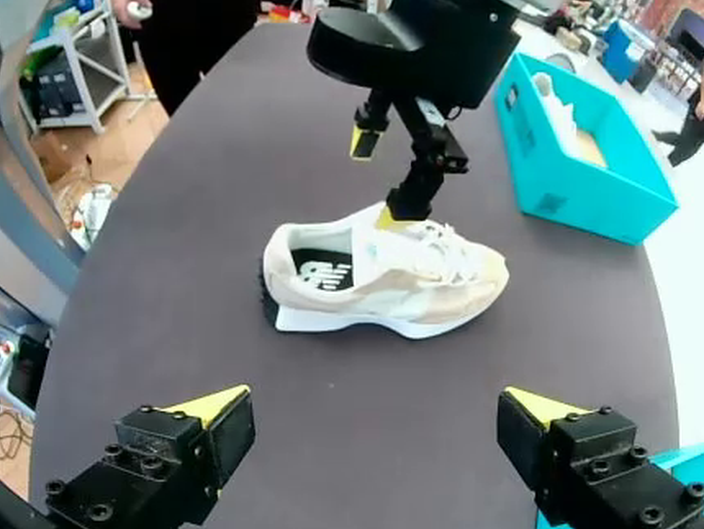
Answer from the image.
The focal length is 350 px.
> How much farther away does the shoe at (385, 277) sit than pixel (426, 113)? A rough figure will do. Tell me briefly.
by 13 centimetres
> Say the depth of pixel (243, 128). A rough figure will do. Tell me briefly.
It's about 54 centimetres away.
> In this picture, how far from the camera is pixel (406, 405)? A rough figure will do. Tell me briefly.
Maybe 35 centimetres.
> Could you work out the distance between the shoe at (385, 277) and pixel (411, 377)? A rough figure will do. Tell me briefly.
The distance is about 13 centimetres.
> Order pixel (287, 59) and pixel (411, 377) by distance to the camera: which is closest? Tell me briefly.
I'd say pixel (411, 377).
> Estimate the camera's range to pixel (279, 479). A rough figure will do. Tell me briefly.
Roughly 30 centimetres.
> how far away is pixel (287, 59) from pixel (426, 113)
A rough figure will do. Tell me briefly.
Approximately 65 centimetres.
